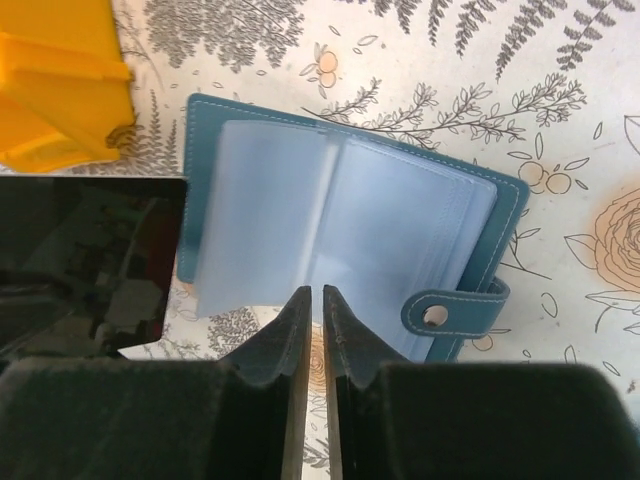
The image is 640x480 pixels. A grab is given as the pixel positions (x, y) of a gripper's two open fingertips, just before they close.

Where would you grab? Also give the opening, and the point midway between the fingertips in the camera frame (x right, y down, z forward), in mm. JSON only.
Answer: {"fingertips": [[435, 347], [478, 258]], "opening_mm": 44, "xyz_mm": [55, 25, 159]}

